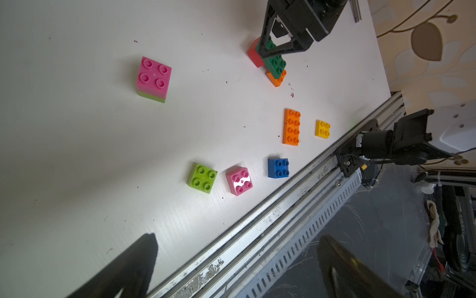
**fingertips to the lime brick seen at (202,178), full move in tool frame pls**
0.046 m left, 0.050 m down and 0.124 m forward

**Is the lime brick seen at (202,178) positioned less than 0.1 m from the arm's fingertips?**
no

